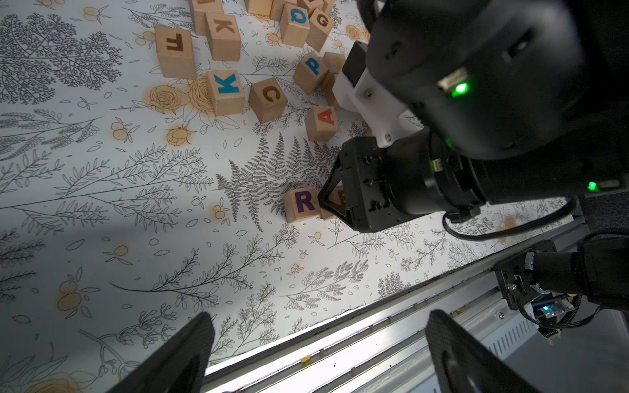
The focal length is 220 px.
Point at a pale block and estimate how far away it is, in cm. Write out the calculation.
Pixel: (267, 97)
Edges: (252, 108), (282, 90)
Apparent span = sqrt((282 - 252)**2 + (108 - 90)**2) = 35 px
Physical span ~ 3.9 cm
Depth = focal length * physical span / apparent span = 220 * 3.9 / 35 = 24.5 cm
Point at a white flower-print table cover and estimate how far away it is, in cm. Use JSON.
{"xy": [145, 231], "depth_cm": 19.2}
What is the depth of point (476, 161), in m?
0.118
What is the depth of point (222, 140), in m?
0.236
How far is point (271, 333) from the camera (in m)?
0.215
